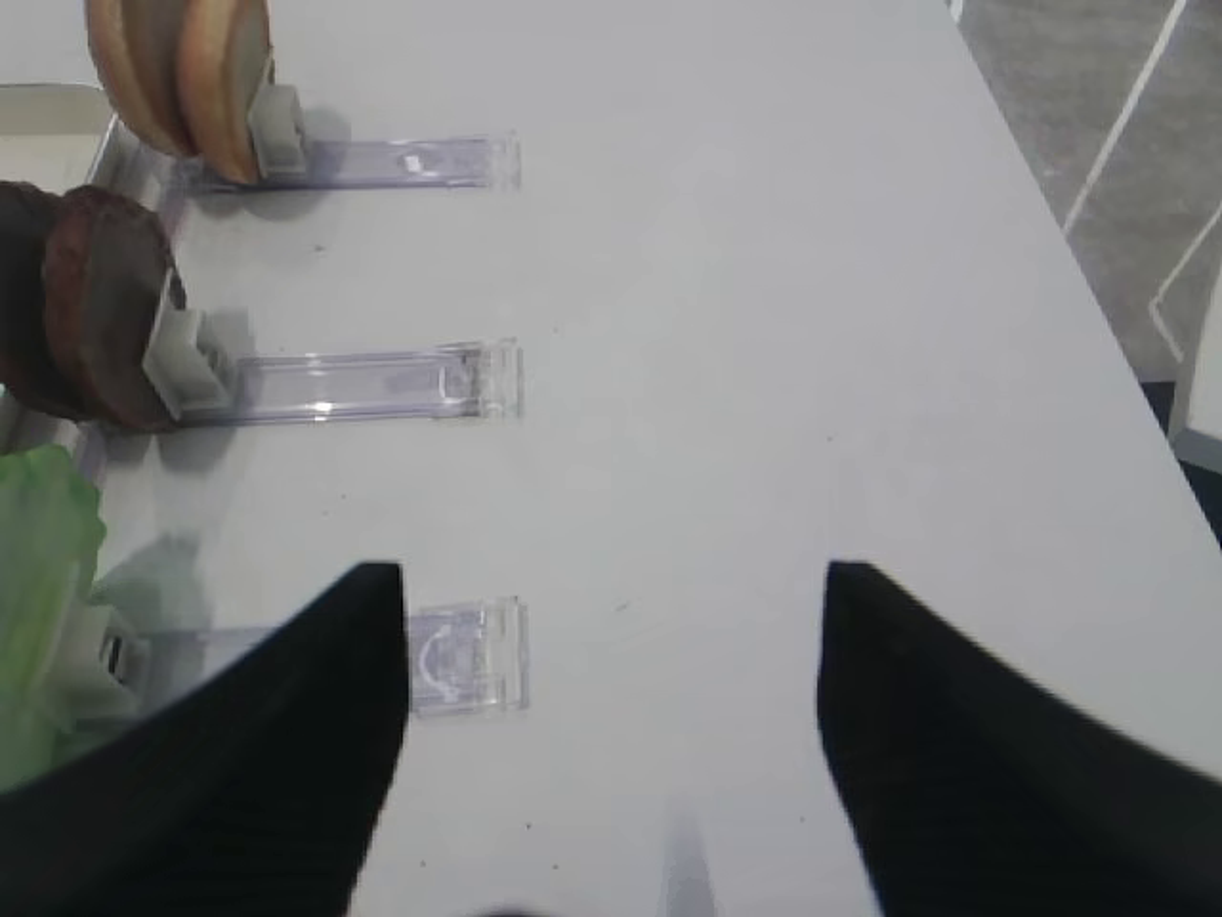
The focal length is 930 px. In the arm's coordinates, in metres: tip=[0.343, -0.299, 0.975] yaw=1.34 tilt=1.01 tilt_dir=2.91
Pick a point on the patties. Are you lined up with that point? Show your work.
Patties: pixel (96, 306)
Going straight down, the gripper lands at: (605, 906)
Error right in the picture ≈ -0.176 m
Error up in the picture ≈ 0.170 m
Picture right, in the arm's axes = (cos(yaw), sin(yaw)) = (cos(1.34), sin(1.34)) = (0.229, 0.973)
Picture up, in the arm's axes = (-sin(yaw), cos(yaw)) = (-0.973, 0.229)
Move = error right × picture right + error up × picture up = -0.176 × (0.229, 0.973) + 0.170 × (-0.973, 0.229) = (-0.206, -0.132) m
Goal = tip + move = (0.343, -0.299) + (-0.206, -0.132) = (0.137, -0.431) m
Distance to move = √((-0.206)² + (-0.132)²) = 0.245 m
Lined up (within 0.02 m)? 0.245 ≥ 0.02, so no
